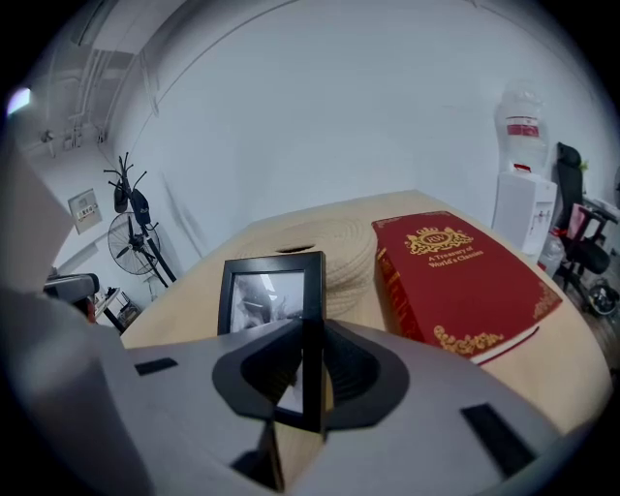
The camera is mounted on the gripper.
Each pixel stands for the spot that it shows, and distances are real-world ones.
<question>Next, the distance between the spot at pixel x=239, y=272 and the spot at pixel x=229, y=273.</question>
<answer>roughly 0.012 metres</answer>
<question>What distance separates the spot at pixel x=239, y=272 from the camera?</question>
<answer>roughly 0.128 metres</answer>
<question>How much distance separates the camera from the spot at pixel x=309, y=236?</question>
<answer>roughly 0.220 metres</answer>
